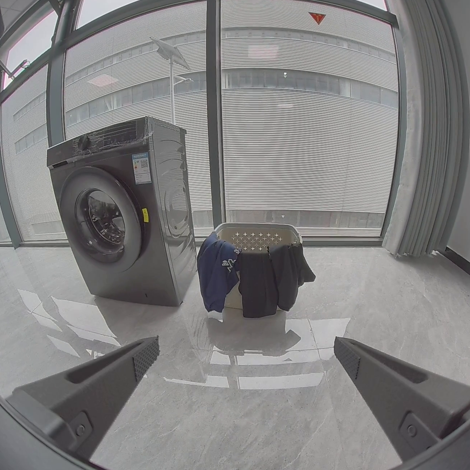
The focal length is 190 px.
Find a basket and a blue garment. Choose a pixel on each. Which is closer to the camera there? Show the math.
Basket: pixel (247, 236), depth: about 97.1 cm
Blue garment: pixel (218, 255), depth: about 71.4 cm
Depths: 71.4 < 97.1
Answer: blue garment
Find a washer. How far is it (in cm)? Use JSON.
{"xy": [119, 178], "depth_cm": 60.8}
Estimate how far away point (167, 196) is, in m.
0.742
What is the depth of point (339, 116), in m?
1.132
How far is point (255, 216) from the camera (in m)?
1.502
